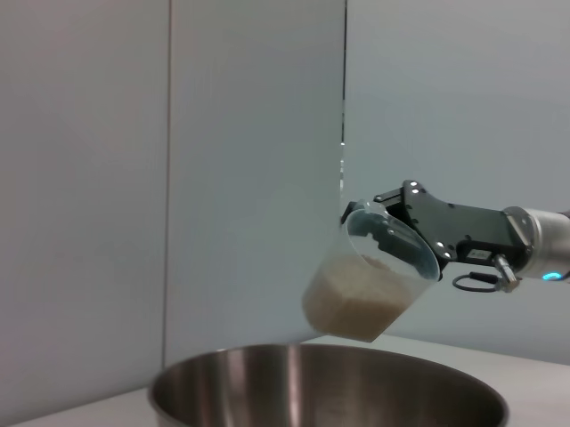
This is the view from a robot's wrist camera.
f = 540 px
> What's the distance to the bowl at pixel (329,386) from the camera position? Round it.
Its depth is about 43 cm.
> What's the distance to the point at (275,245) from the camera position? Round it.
Its depth is about 80 cm.
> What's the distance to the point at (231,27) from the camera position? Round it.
Its depth is about 72 cm.
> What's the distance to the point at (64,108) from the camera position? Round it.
Its depth is about 53 cm.
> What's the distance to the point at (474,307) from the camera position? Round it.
Its depth is about 82 cm.
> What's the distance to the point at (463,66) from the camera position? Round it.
Its depth is about 84 cm.
